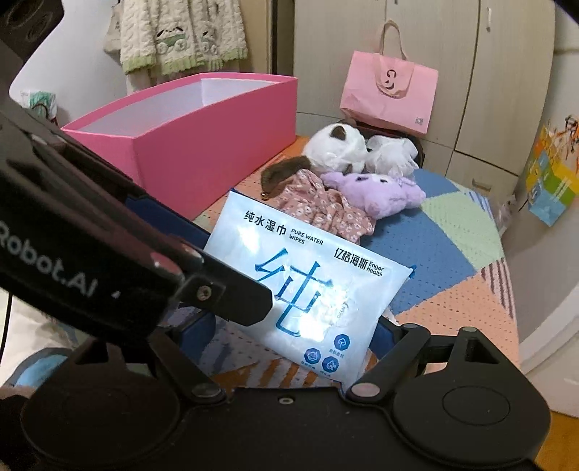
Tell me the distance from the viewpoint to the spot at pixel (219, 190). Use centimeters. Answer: Estimated at 29 cm.
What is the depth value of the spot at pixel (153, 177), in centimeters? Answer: 20 cm.
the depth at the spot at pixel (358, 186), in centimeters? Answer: Roughly 25 cm.
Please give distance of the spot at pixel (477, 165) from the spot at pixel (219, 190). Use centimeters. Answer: Approximately 109 cm.
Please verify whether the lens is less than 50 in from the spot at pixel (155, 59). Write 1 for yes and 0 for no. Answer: 1
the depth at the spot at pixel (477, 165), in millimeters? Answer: Approximately 874 mm.
